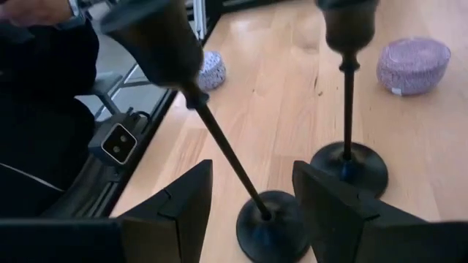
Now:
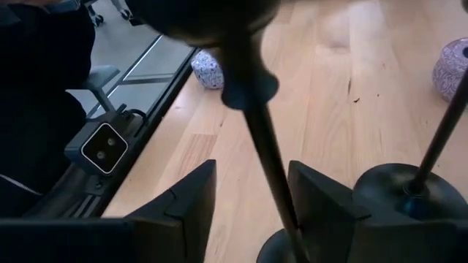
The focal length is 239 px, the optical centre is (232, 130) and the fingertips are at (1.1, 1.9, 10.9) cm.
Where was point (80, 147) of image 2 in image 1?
[100, 143]
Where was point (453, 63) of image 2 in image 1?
[385, 61]
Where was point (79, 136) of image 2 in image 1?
[97, 136]
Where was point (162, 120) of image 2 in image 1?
[164, 118]
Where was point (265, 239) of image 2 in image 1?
[243, 204]
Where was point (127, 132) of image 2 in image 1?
[135, 130]
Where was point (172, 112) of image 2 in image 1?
[172, 111]
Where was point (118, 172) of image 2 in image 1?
[130, 162]
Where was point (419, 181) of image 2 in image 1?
[346, 151]
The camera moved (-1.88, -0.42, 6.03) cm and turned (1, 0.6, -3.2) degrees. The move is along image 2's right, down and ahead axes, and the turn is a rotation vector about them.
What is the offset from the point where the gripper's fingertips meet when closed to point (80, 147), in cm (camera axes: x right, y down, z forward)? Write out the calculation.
Match in image 1: (100, 143)
Lens distortion: small
Corrected for the turn = (100, 143) rotated by (-1, -0.6, 3.2) degrees = (96, 140)
Shift in x = 96 - 80 = 16 px
Pixels from centre = 96 - 232 = -136 px
Depth = (focal length * move right - pixels from centre * move ahead) / shift = (239 * (-1.88) - (-136) * 6.03) / 16 = (-449.32 - (-820.08)) / 16 = 370.76 / 16 = 23.2 cm
Right of the camera ≈ -14.9 cm
Down from the camera ≈ 1.7 cm
From the fingertips = (right, down, depth) - fingertips = (-14.9, 1.7, 23.2) - (1.1, 1.9, 10.9) = (-16.0, -0.2, 12.3) cm
Between the fingers? no
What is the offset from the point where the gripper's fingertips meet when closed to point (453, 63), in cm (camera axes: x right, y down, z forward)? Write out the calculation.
Match in image 1: (385, 61)
Lens distortion: small
Corrected for the turn = (385, 61) rotated by (-1, -0.6, 3.2) degrees = (384, 74)
Shift in x = 384 - 453 = -69 px
Pixels from centre = 384 - 232 = 152 px
Depth = (focal length * move right - pixels from centre * move ahead) / shift = (239 * (-1.88) - 152 * 6.03) / (-69) = (-449.32 - 916.56) / (-69) = -1365.88 / (-69) = 19.8 cm
Right of the camera ≈ 18.5 cm
Down from the camera ≈ -5.6 cm
From the fingertips = (right, down, depth) - fingertips = (18.5, -5.6, 19.8) - (1.1, 1.9, 10.9) = (17.4, -7.5, 8.9) cm
Between the fingers? no
